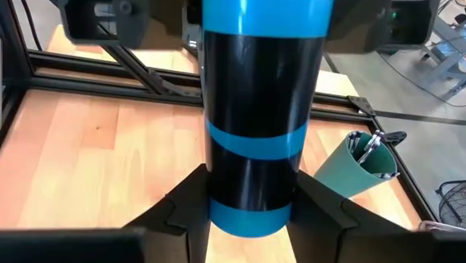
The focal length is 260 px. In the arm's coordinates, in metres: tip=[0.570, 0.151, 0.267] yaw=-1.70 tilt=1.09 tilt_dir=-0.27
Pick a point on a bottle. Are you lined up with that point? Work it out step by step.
Bottle: at (261, 101)
Going straight down, the gripper lands at: (249, 175)
Gap right in the image ≈ -0.012 m (measured in the arm's xy plane; from this camera angle, the point appears right of the landing spot)
Gap up in the image ≈ -0.006 m (measured in the arm's xy plane; from this camera angle, the point appears above the landing spot)
Image right, in the arm's axes = (cos(yaw), sin(yaw)) = (cos(-1.70), sin(-1.70)) = (-0.129, -0.992)
Image up, in the arm's axes = (-sin(yaw), cos(yaw)) = (0.992, -0.129)
Move = gap right * image right + gap up * image up = -0.012 * (-0.129, -0.992) + (-0.006) * (0.992, -0.129) = (-0.004, 0.013) m
New position = tip + move = (0.570, 0.151) + (-0.004, 0.013) = (0.566, 0.164) m
Distance to move = sqrt((-0.004)^2 + 0.013^2) = 0.014 m
Lined up (within 0.02 m)? 0.014 < 0.02, so yes
